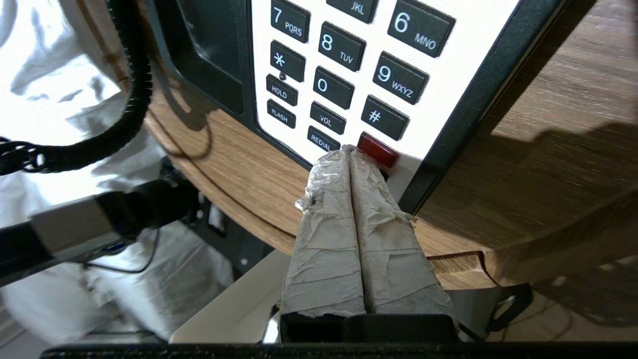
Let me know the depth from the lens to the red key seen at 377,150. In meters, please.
0.110m.
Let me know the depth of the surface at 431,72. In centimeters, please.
8.2cm.
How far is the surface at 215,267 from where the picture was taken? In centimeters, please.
113.4cm.
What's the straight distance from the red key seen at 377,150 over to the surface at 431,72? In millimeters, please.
34mm.
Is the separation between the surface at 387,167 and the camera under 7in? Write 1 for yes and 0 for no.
1
